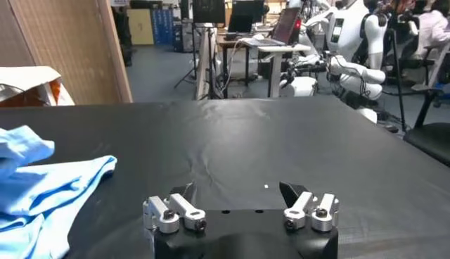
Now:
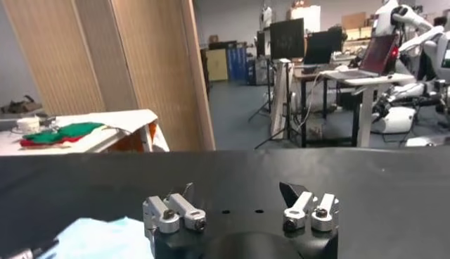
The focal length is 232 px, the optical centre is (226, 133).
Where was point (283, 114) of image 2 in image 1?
[206, 79]
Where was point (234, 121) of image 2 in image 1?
[159, 87]
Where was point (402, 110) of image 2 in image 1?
[307, 80]
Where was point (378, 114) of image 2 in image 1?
[286, 80]
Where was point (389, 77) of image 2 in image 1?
[292, 46]
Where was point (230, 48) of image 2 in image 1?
[155, 9]
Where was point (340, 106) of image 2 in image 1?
[261, 75]
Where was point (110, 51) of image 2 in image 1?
out of view
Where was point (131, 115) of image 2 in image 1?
[24, 72]
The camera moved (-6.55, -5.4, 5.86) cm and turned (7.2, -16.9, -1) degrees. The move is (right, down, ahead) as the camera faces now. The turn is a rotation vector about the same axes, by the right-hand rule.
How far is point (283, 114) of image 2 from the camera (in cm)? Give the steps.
In image 1: (206, 79)
Lens distortion: small
With the camera's turn undone = (206, 79) rotated by (-7.2, 16.9, 1) degrees = (276, 109)
Disparity in x = 276 - 283 = -7 px, too small to triangulate
Estimated depth ~ 252.7 cm
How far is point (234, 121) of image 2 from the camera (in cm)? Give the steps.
In image 1: (159, 87)
Lens distortion: small
With the camera's turn undone = (159, 87) rotated by (-7.2, 16.9, 1) degrees = (230, 118)
Disparity in x = 230 - 234 = -4 px, too small to triangulate
Estimated depth ~ 354.0 cm
